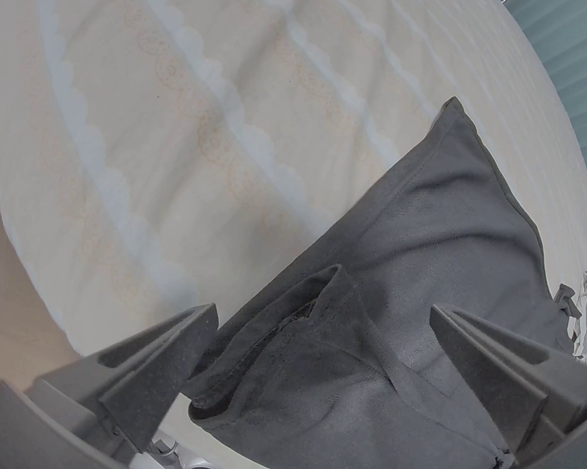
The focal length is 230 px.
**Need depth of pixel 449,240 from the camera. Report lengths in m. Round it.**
0.15 m, roughly.

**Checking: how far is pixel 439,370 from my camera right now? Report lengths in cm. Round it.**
Estimated at 15 cm.

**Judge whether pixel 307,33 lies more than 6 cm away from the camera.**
Yes.

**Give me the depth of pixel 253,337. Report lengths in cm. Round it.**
11 cm or so.

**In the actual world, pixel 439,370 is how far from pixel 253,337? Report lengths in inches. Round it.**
Roughly 6 in.

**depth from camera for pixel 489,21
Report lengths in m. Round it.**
0.27 m, roughly.

